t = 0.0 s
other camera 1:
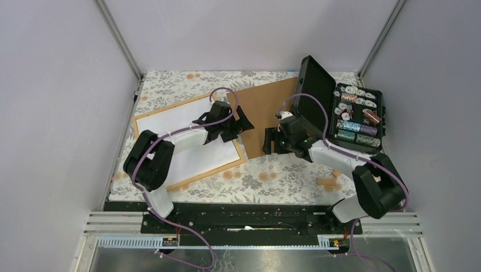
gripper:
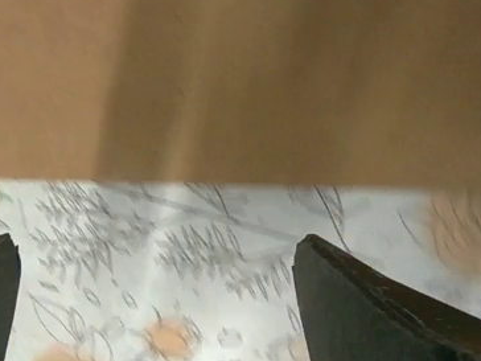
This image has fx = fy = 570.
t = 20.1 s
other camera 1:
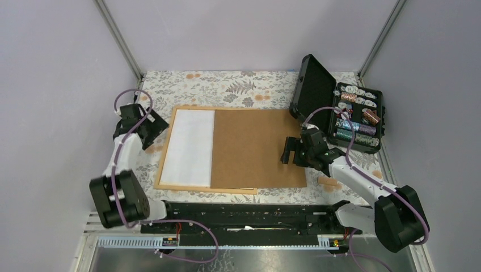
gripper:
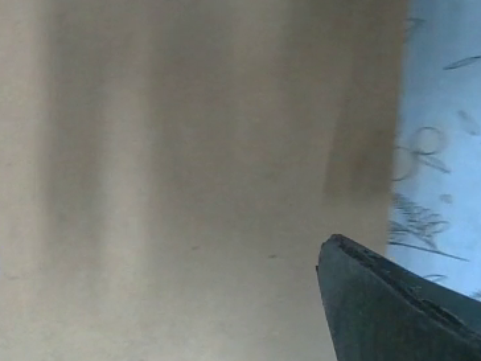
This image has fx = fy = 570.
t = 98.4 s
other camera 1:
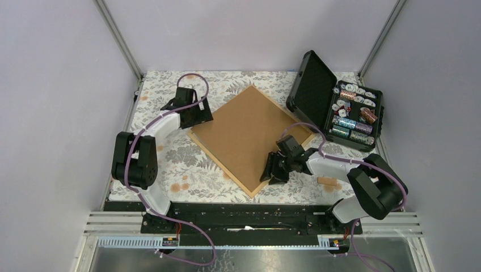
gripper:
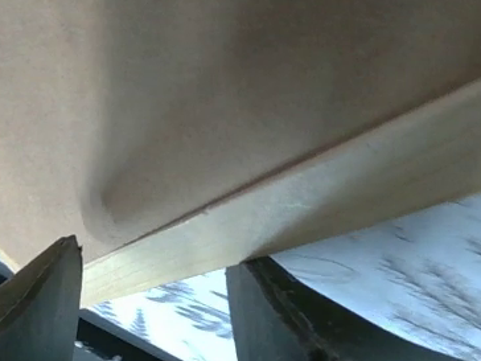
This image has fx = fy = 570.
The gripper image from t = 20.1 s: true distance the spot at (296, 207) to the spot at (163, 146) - 47 millimeters
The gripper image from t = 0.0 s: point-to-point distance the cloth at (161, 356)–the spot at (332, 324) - 111 millimeters
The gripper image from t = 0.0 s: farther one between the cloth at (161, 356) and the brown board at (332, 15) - the cloth
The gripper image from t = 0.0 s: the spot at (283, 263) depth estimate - 198 millimeters
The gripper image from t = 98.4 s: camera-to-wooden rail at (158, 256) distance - 160 millimeters
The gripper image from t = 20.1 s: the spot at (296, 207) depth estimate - 186 millimeters
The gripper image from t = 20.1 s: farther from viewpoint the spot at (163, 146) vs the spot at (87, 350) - the spot at (87, 350)
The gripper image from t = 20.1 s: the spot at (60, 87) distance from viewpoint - 189 millimeters
